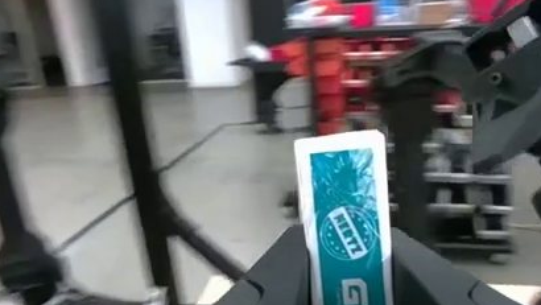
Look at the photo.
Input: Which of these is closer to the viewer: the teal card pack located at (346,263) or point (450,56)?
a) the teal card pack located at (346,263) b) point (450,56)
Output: a
